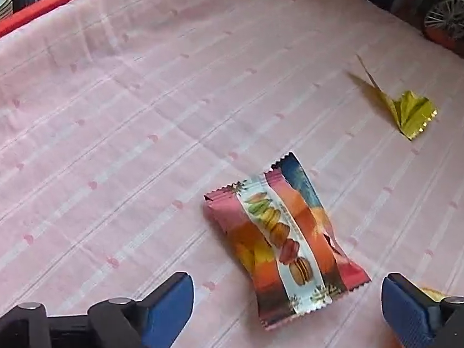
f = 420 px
Is the colourful snack wrapper near [272, 219] thinner than 2 cm across? Yes or no?
no
Toward which side of the image, left or right, must the yellow foil wrapper near [411, 111] move to be horizontally centred?
left
Which way across the photo must the colourful snack wrapper near [272, 219] be dragged so that it reaches the pink striped cloth near [50, 172]? Answer right or left.
left
Is the yellow foil wrapper near [411, 111] located up or down from the pink striped cloth near [50, 172], as seen in the picture?
up
To get the colourful snack wrapper near [272, 219] to the yellow foil wrapper near [411, 111], which way does it have to go in the frame: down or up?
up
